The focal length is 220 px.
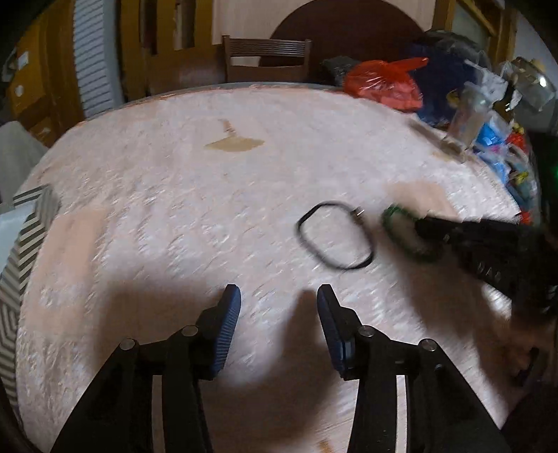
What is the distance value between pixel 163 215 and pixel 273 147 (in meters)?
0.152

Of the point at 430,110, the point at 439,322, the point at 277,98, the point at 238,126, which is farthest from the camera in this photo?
the point at 430,110

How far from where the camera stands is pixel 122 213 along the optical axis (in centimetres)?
16.5

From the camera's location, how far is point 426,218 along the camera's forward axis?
16.6 cm

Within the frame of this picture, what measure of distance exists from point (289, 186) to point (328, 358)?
15.0cm

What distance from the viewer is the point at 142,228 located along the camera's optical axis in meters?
0.155

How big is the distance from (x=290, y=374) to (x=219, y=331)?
5.4 cm

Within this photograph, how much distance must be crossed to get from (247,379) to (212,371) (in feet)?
0.148

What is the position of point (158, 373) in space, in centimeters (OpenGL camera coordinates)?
(-4.7, -5.6, -6.0)

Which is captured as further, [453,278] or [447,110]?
[447,110]

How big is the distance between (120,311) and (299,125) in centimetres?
32.2

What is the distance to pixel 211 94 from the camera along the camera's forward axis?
41.5cm

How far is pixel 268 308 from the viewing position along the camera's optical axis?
12.4 centimetres

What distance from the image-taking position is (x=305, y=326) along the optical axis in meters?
0.118

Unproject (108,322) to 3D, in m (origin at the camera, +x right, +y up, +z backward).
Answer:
(-0.114, -0.063, -0.101)

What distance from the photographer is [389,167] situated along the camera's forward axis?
25.2 cm

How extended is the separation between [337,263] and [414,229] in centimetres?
9.6

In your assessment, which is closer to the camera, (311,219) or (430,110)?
(311,219)

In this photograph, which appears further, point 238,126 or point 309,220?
point 238,126

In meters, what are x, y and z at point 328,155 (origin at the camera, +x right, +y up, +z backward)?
(0.061, 0.087, -0.252)

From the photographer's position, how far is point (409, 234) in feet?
0.573

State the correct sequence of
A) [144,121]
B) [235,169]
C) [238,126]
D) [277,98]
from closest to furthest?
[235,169] < [238,126] < [144,121] < [277,98]

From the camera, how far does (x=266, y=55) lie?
727 millimetres
